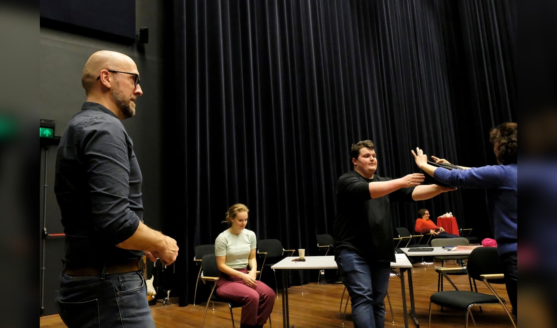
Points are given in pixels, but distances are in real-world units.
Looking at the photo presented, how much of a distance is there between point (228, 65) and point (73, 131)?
17.5 feet

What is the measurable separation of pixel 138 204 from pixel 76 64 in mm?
4806

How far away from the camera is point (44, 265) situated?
4578mm

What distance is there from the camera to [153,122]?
5754 mm

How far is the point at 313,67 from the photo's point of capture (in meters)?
7.46

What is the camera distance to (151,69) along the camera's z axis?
586cm

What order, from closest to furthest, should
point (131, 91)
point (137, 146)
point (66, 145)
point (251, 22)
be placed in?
point (66, 145)
point (131, 91)
point (137, 146)
point (251, 22)

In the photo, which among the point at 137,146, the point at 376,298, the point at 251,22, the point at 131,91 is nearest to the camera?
the point at 131,91

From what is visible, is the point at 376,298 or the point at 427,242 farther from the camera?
the point at 427,242

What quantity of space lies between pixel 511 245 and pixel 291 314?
3.00m

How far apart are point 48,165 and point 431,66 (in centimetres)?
989

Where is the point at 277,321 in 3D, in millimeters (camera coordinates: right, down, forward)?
(-15, 1701, 4039)

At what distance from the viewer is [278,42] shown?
6984 millimetres

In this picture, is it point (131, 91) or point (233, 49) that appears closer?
point (131, 91)

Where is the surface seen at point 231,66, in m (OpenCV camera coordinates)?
(-0.79, -1.65, 6.31)

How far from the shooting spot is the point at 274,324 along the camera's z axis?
12.9 feet

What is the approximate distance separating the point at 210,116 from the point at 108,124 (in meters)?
4.93

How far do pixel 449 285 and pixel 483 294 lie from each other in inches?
108

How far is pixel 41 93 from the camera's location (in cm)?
486

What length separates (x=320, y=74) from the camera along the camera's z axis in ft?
25.0

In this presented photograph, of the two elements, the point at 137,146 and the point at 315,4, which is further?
the point at 315,4

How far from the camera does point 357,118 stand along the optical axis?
8289mm

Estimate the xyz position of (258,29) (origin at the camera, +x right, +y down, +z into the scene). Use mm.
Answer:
(-372, -2456, 6855)
